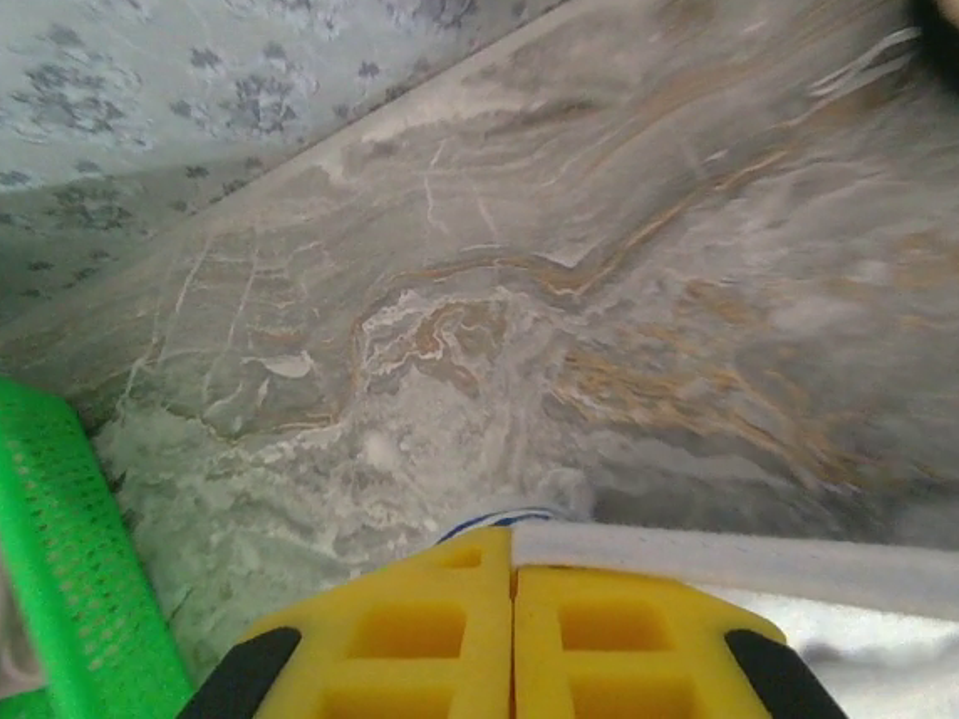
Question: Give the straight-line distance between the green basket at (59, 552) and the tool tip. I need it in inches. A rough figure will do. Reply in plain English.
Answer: 11 in in a straight line.

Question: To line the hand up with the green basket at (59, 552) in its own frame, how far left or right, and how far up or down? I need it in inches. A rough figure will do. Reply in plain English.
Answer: You'd move 8 in to the left and 6 in down.

